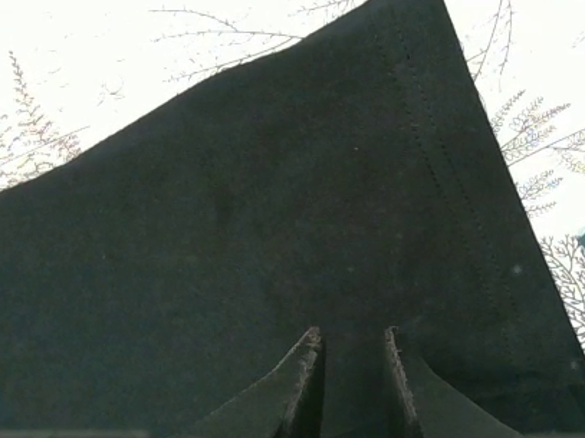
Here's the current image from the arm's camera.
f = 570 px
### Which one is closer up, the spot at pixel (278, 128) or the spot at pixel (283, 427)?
the spot at pixel (283, 427)

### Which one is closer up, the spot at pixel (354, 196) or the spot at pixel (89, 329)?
the spot at pixel (354, 196)

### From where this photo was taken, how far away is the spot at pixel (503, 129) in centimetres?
16.8 centimetres

